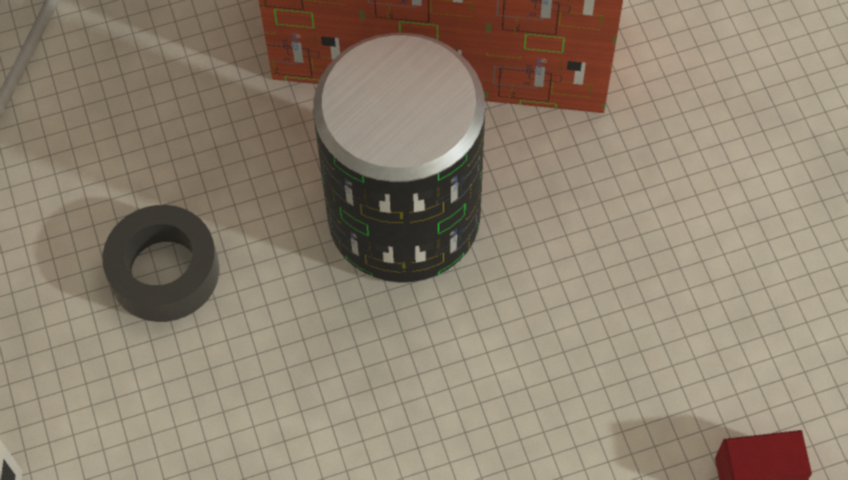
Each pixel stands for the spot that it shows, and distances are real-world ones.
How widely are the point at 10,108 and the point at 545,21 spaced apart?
0.28 meters

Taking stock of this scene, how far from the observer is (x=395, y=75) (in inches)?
28.15

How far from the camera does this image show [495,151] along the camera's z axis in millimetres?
824

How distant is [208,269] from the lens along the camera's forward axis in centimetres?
77.6

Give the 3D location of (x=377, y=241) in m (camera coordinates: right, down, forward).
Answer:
(-0.021, 0.001, 0.752)

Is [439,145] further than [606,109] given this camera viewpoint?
No

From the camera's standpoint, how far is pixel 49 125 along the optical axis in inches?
32.81

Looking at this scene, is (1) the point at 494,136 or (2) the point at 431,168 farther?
(1) the point at 494,136

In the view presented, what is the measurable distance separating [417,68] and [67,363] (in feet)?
0.72

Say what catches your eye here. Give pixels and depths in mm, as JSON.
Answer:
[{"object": "can", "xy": [401, 155], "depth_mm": 697}]

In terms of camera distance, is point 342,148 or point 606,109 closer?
point 342,148

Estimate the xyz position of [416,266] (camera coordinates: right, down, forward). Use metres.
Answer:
(-0.003, 0.012, 0.773)

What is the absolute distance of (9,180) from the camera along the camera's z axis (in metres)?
0.82

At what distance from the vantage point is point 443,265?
783mm

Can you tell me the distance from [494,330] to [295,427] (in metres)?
0.10

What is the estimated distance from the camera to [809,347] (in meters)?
0.78

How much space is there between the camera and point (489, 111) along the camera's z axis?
834 mm

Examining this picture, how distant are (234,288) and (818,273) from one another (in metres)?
0.28
